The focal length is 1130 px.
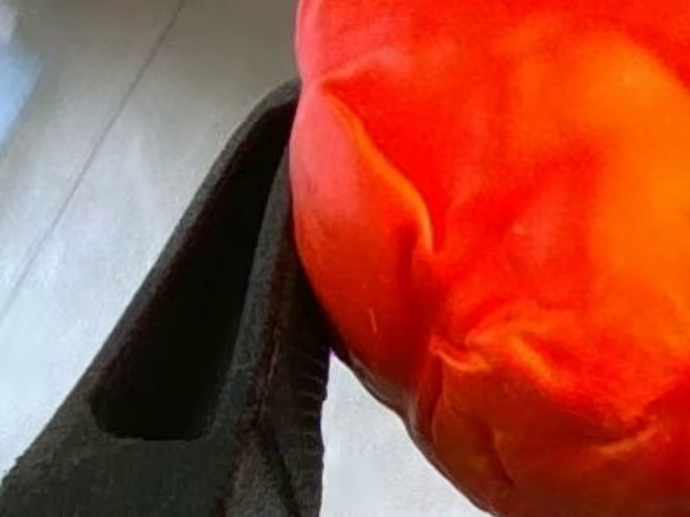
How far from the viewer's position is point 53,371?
3.925 ft

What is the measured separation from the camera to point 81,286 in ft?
4.012

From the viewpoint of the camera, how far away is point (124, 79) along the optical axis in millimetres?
1267

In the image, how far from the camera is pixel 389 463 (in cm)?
111.0

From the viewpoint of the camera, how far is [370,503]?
3.647 feet

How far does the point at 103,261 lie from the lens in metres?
1.224

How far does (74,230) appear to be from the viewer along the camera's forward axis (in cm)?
123.9
